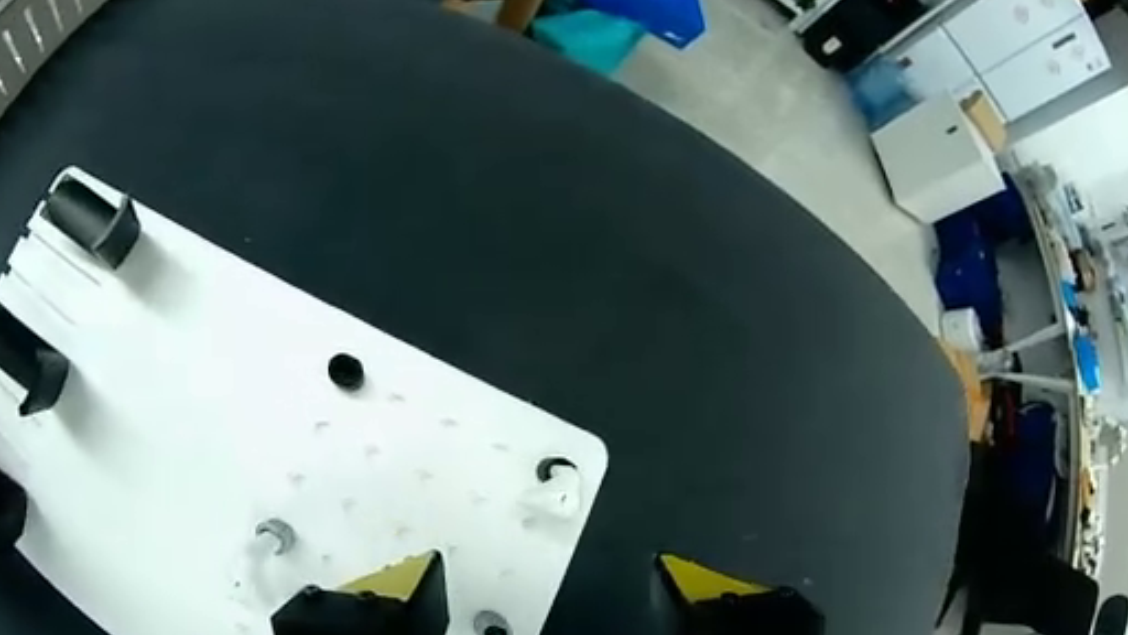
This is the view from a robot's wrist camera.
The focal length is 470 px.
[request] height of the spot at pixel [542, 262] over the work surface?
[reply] Its height is 0 mm.
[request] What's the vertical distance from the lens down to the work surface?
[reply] The camera is at 169 mm.
